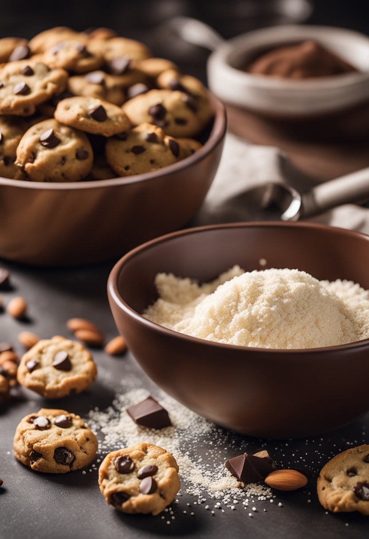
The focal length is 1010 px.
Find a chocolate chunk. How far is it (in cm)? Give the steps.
Location: (249, 468)
Edges: (225, 465), (273, 470)
Apparent size = sqrt((273 - 225)^2 + (470 - 465)^2) = 48 px
True size: about 2.5 cm
Distance = focal length * true size / apparent size = 1010 * 2.5 / 48 = 52.6 cm
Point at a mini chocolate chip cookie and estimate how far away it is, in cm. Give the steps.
Location: (170, 112)
Edges: (123, 104), (211, 117)
Apparent size = sqrt((211 - 123)^2 + (117 - 104)^2) = 89 px
True size: about 6.2 cm
Distance = focal length * true size / apparent size = 1010 * 6.2 / 89 = 70.4 cm
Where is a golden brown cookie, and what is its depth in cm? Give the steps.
Location: (54, 441)
Edges: (14, 437), (96, 447)
Apparent size = sqrt((96 - 14)^2 + (447 - 437)^2) = 83 px
True size: about 4.3 cm
Distance = focal length * true size / apparent size = 1010 * 4.3 / 83 = 52.3 cm
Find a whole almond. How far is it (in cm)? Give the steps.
Location: (286, 479)
Edges: (264, 479), (307, 480)
Apparent size = sqrt((307 - 264)^2 + (480 - 479)^2) = 43 px
True size: about 2.2 cm
Distance = focal length * true size / apparent size = 1010 * 2.2 / 43 = 51.7 cm
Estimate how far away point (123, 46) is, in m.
0.760
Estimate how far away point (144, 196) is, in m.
0.667
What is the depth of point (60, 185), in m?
0.648
